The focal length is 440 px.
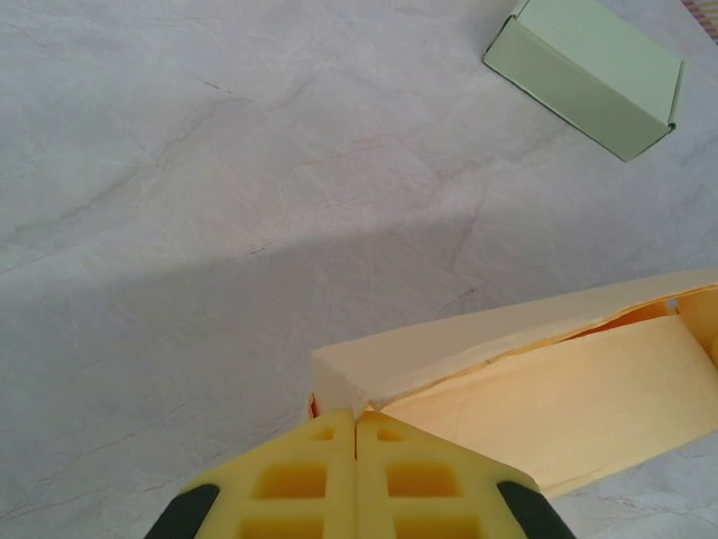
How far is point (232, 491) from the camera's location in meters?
0.062

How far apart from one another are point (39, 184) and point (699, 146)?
52.1 cm

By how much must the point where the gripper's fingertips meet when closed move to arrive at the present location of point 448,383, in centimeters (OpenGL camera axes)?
(2.5, 0.5, -2.5)

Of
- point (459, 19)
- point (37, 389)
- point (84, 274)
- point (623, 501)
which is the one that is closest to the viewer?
point (37, 389)

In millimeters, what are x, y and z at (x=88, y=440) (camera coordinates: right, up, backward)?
(-106, -68, -175)

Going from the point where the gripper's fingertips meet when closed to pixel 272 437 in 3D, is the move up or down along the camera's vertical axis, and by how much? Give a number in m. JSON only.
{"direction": "down", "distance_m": 0.039}

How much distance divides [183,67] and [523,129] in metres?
0.247

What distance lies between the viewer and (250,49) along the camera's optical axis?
11.43 inches

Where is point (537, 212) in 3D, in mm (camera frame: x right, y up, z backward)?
(129, 41, -307)

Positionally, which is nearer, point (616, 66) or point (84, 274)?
point (84, 274)

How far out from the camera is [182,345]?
0.201 meters

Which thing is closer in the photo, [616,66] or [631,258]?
[631,258]

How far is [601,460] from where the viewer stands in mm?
125

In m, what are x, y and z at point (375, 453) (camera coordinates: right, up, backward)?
(0.004, -0.030, -0.072)

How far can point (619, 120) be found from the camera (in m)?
0.339

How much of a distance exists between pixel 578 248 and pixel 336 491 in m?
0.293

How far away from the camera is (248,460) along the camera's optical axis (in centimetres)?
7.0

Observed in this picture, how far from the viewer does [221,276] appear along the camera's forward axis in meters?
0.220

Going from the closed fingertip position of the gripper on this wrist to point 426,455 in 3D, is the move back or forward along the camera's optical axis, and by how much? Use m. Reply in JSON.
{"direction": "back", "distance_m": 0.022}

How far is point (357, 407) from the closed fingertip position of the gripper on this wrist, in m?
0.006

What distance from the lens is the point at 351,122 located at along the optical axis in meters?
0.290

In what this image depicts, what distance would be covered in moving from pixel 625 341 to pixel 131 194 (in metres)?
0.227

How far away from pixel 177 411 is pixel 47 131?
159 mm

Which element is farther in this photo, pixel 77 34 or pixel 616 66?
pixel 616 66

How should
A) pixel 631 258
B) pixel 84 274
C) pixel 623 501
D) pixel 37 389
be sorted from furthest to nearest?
pixel 631 258 > pixel 623 501 > pixel 84 274 > pixel 37 389

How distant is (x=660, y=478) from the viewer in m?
0.245

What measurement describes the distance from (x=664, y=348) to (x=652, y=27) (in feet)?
1.647
